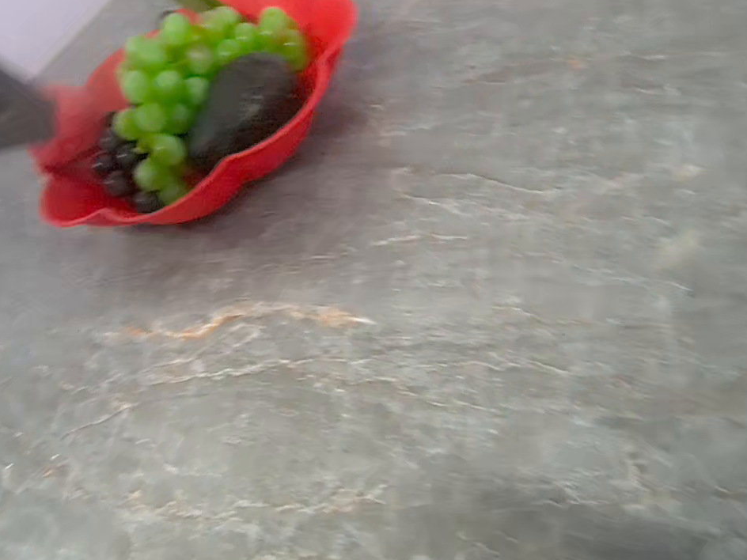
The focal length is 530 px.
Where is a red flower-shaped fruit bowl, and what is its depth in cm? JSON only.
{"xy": [73, 202], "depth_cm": 37.1}
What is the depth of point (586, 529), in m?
0.190
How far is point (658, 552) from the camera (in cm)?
18.0
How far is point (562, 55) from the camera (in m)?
0.329
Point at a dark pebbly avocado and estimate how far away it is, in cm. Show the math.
Position in the image: (253, 104)
Opposite edges: (187, 149), (290, 67)
Span in pixels = sqrt((290 - 187)**2 + (149 - 67)**2) = 132 px
Real span ~ 8.3 cm
Depth = focal length * real span / span in pixels = 530 * 8.3 / 132 = 33.3 cm
